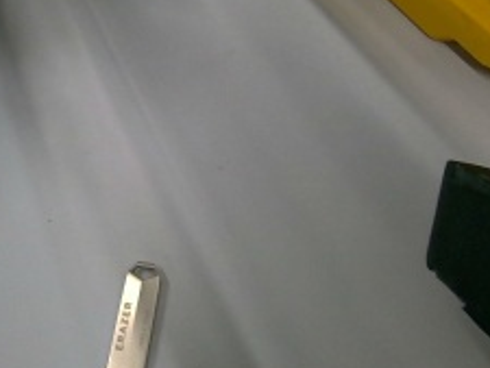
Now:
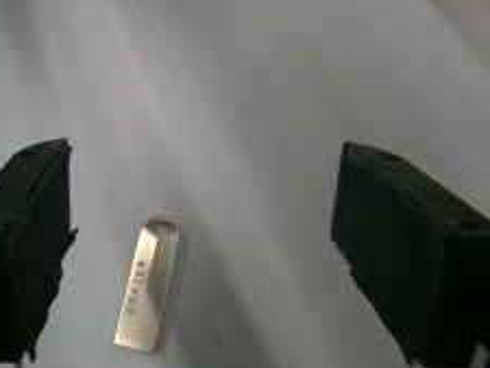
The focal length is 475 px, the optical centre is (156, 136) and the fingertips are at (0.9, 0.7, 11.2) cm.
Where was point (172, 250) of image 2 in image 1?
[154, 292]
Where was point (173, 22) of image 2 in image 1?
[151, 93]
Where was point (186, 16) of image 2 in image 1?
[162, 87]
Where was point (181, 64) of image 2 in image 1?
[160, 128]
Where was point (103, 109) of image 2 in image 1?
[93, 172]
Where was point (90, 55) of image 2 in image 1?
[80, 125]
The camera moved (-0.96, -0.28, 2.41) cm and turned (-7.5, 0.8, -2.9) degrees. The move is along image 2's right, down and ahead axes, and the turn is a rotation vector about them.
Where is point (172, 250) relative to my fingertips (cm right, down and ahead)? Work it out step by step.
Same point in image 1: (154, 292)
Lens distortion: small
Corrected for the turn = (154, 292) rotated by (7.5, -0.8, 2.9) degrees = (141, 225)
Parallax in x = 141 - 172 = -31 px
Pixels from centre = 141 - 156 = -15 px
Depth = (focal length * move right - pixels from centre * move ahead) / parallax = (475 * (-0.96) - (-15) * 2.41) / (-31) = (-456 - (-36.15)) / (-31) = -419.85 / (-31) = 13.5 cm
Right of the camera = (x - centre x) * depth / focal length = (172 - 156) * 13.5 / 475 = 0.5 cm
Down from the camera = (y - centre y) * depth / focal length = (250 - 136) * 13.5 / 475 = 3.2 cm
From the fingertips = (right, down, depth) - fingertips = (0.5, 3.2, 13.5) - (0.9, 0.7, 11.2) = (-0.4, 2.5, 2.3) cm
Would closing now pinch that exact spot? no
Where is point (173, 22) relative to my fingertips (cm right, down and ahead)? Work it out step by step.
Same point in image 1: (151, 93)
Lens distortion: small
Corrected for the turn = (151, 93) rotated by (7.5, -0.8, 2.9) degrees = (148, 29)
Parallax in x = 148 - 173 = -25 px
Pixels from centre = 148 - 156 = -8 px
Depth = (focal length * move right - pixels from centre * move ahead) / parallax = (475 * (-0.96) - (-8) * 2.41) / (-25) = (-456 - (-19.28)) / (-25) = -436.72 / (-25) = 17.5 cm
Right of the camera = (x - centre x) * depth / focal length = (173 - 156) * 17.5 / 475 = 0.6 cm
Down from the camera = (y - centre y) * depth / focal length = (22 - 136) * 17.5 / 475 = -4.2 cm
From the fingertips = (right, down, depth) - fingertips = (0.6, -4.2, 17.5) - (0.9, 0.7, 11.2) = (-0.3, -4.9, 6.3) cm
Would closing now pinch that exact spot? no
